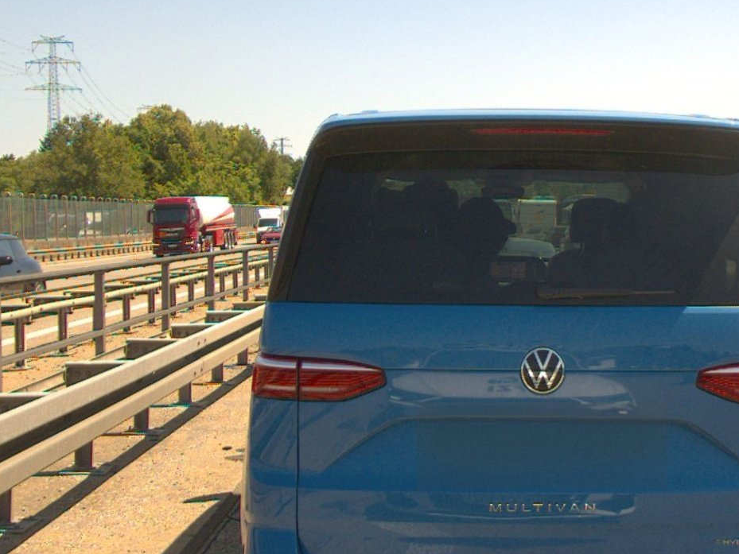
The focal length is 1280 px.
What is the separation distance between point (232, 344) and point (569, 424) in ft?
21.6

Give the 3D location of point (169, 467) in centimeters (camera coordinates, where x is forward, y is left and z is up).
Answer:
(771, 116, -106)

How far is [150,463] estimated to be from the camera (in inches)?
307

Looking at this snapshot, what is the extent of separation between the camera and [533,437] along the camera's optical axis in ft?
12.6

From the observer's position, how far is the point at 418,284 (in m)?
3.82

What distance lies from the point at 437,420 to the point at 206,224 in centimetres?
7524

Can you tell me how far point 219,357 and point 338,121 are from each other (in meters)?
5.65

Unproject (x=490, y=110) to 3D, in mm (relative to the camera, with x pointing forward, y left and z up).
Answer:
(4347, -412, 542)

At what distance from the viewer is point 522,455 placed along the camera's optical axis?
12.4 ft

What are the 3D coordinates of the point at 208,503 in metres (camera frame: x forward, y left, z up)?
(6.86, 0.83, -1.12)

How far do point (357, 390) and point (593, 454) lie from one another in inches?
28.1

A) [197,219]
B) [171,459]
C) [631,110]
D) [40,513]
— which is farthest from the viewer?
[197,219]

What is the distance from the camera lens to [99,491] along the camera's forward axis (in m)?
7.11

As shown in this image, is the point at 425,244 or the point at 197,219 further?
the point at 197,219

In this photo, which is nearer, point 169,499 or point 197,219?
point 169,499

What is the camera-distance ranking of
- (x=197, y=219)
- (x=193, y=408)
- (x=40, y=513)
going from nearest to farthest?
(x=40, y=513), (x=193, y=408), (x=197, y=219)

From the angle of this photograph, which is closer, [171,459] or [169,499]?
[169,499]

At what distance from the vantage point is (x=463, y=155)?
151 inches

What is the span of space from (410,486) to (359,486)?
157mm

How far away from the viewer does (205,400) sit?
1036 centimetres

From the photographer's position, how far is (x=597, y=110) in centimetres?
426

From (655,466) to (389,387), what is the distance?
818 millimetres

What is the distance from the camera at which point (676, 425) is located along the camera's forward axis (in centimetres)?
375
